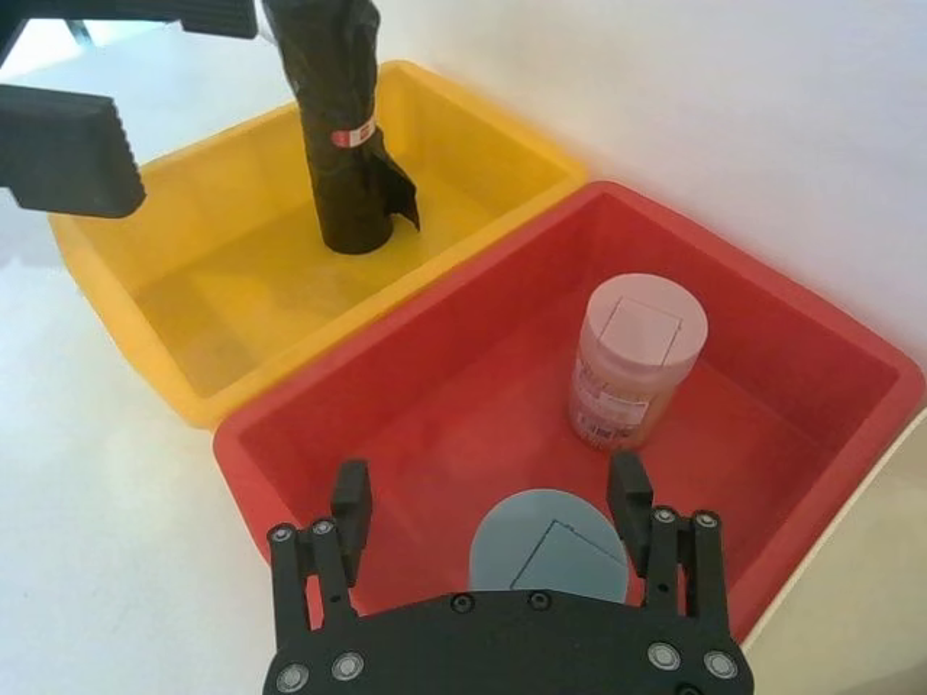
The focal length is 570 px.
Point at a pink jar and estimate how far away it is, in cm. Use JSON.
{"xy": [638, 355], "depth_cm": 22.5}
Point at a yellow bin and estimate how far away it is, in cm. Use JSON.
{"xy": [187, 275], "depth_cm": 35.7}
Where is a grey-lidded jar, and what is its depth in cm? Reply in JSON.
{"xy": [552, 548], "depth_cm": 17.7}
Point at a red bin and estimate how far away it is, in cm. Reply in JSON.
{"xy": [436, 391], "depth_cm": 30.4}
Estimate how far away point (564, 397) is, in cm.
30.3
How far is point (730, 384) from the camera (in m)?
0.30
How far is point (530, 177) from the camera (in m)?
0.34
